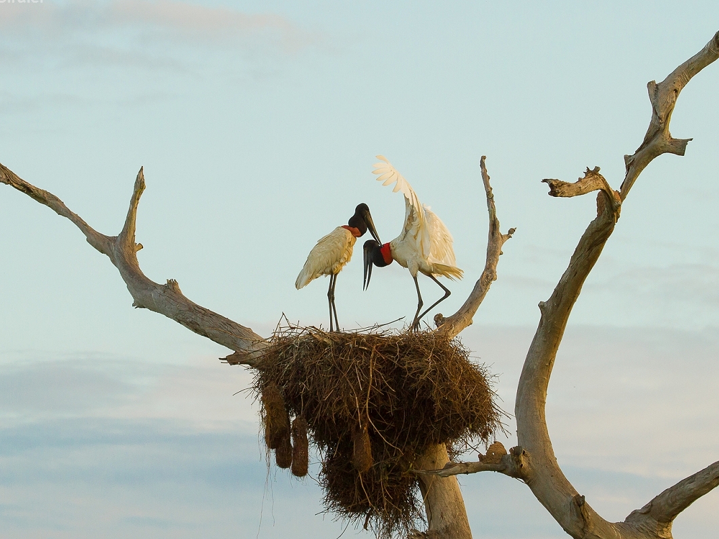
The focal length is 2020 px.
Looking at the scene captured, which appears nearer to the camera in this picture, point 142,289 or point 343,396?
point 343,396

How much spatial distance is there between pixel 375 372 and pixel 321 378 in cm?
44

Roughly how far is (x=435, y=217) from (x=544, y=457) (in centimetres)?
510

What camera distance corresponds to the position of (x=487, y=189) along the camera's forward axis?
2194 cm

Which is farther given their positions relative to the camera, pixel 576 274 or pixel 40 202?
pixel 40 202

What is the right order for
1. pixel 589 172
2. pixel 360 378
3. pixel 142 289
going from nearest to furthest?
pixel 589 172
pixel 360 378
pixel 142 289

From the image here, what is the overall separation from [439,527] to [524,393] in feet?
5.44

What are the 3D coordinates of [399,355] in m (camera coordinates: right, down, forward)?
(0.32, 0.70, 16.41)

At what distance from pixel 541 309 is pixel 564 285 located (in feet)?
1.75

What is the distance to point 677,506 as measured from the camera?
15.0m

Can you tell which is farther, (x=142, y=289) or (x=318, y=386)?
(x=142, y=289)

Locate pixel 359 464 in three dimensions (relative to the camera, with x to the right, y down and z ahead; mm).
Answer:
(0, 1566, 16189)

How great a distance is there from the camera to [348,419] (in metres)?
16.0

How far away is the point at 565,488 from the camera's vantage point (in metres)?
15.5

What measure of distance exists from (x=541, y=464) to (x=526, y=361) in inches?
45.0

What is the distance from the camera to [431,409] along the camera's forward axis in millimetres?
16534

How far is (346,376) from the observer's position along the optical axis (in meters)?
15.9

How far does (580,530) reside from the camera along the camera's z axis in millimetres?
15028

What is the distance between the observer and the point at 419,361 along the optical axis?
16.3m

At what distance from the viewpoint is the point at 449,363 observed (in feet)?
54.2

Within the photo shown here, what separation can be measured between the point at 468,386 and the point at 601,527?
2.14 metres

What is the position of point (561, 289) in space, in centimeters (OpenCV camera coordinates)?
(157, 16, 1568)

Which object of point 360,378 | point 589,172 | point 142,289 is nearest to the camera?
point 589,172
